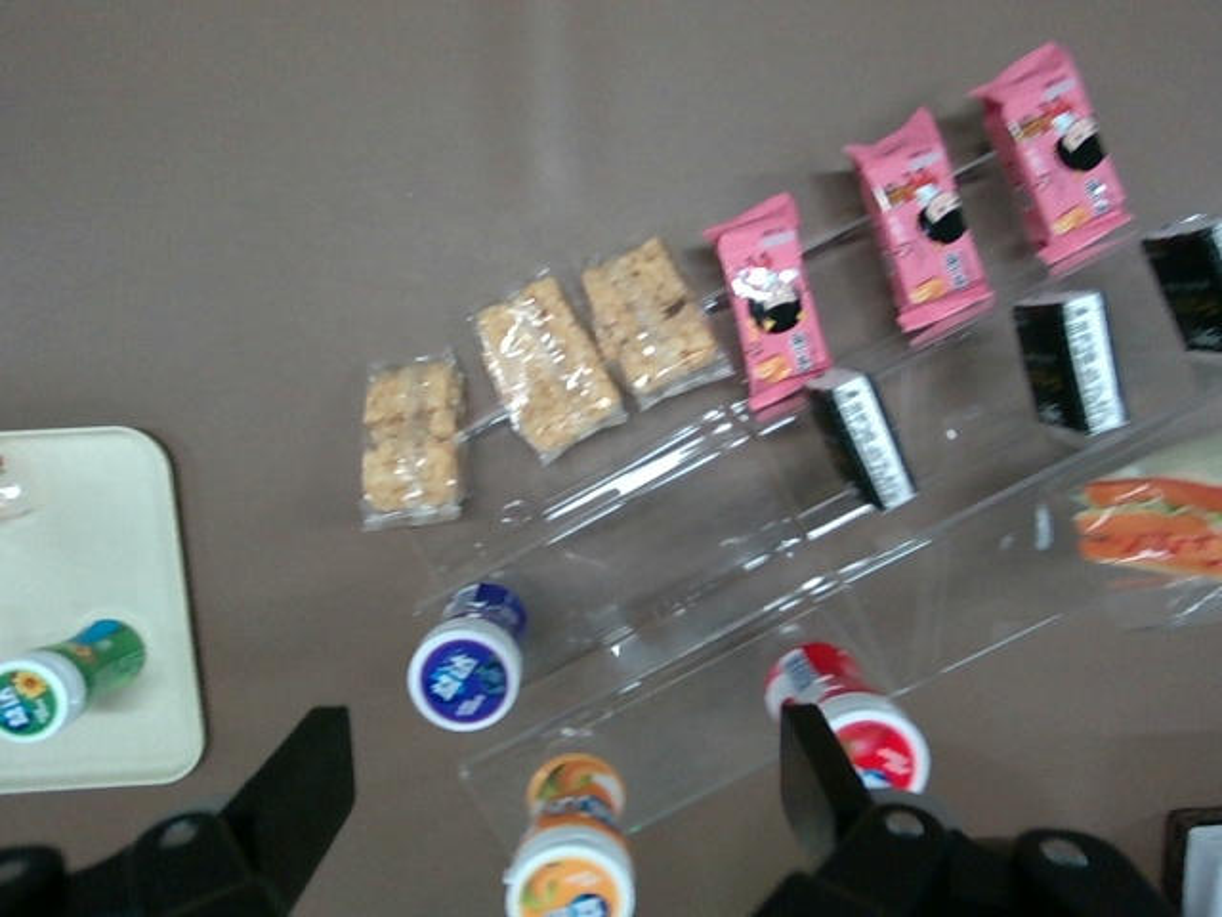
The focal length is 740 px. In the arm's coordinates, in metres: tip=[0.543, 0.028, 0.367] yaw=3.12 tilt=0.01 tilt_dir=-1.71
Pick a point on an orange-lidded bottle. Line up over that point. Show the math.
Orange-lidded bottle: pixel (575, 870)
Where the gripper would land: (608, 471)
Offset right in the picture ~ -0.013 m
Offset up in the picture ~ -0.143 m
Picture right, in the arm's axes = (cos(yaw), sin(yaw)) = (cos(3.12), sin(3.12)) = (-1.000, 0.022)
Picture up, in the arm's axes = (-sin(yaw), cos(yaw)) = (-0.022, -1.000)
Move = offset right * picture right + offset up * picture up = -0.013 * (-1.000, 0.022) + (-0.143) * (-0.022, -1.000) = (0.016, 0.143) m
Goal = tip + move = (0.543, 0.028) + (0.016, 0.143) = (0.559, 0.171) m
Length of the move = sqrt(0.016**2 + 0.143**2) = 0.144 m
Lined up before moving (within 0.02 m)? 0.144 >= 0.02, so no
